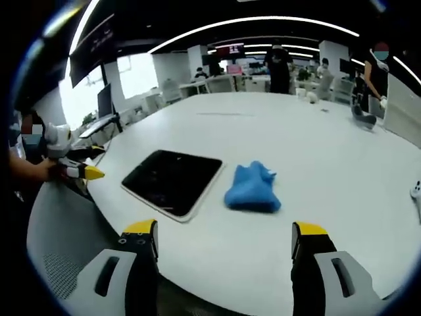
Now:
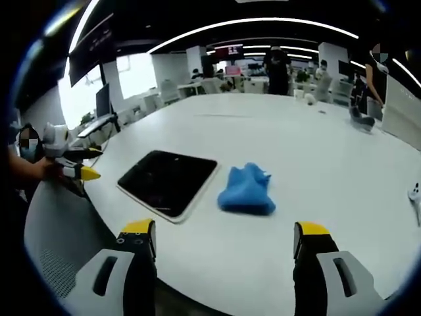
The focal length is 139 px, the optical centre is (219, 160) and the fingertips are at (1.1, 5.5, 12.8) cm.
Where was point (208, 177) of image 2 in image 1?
[214, 176]
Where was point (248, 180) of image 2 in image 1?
[254, 178]
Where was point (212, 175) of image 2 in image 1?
[217, 174]
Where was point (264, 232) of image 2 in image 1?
[270, 229]
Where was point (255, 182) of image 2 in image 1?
[261, 180]
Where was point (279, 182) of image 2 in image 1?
[283, 180]
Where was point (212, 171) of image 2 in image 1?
[217, 170]
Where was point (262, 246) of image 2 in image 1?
[268, 243]
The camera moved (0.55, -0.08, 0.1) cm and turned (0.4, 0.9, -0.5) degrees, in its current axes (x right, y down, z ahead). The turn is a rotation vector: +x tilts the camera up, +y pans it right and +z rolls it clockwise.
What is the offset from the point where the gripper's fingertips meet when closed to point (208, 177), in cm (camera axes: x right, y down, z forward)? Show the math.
Match in image 1: (214, 176)
Lens distortion: small
With the camera's turn undone = (214, 176) rotated by (-0.4, -0.9, 0.5) degrees = (212, 177)
Disparity in x = 212 - 208 = 4 px, too small to triangulate
Depth by eye ≈ 27.1 cm
Right of the camera = (x - centre x) × depth / focal length = (208 - 219) × 27.1 / 139 = -2.1 cm
Down from the camera = (y - centre y) × depth / focal length = (177 - 160) × 27.1 / 139 = 3.3 cm
Offset = (right, down, depth) - fingertips = (-2.1, 3.3, 27.1) - (1.1, 5.5, 12.8) = (-3.2, -2.2, 14.3) cm
Would the fingertips close on that exact spot? no
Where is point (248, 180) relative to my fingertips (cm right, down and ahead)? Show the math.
Match in image 1: (254, 178)
Lens distortion: small
With the camera's turn undone = (254, 178) rotated by (-0.4, -0.9, 0.5) degrees = (252, 179)
Disparity in x = 252 - 248 = 4 px, too small to triangulate
Depth by eye ≈ 21.4 cm
Right of the camera ≈ 4.7 cm
Down from the camera ≈ 3.0 cm
Offset = (right, down, depth) - fingertips = (4.7, 3.0, 21.4) - (1.1, 5.5, 12.8) = (3.6, -2.5, 8.6) cm
Would the fingertips close on that exact spot? no
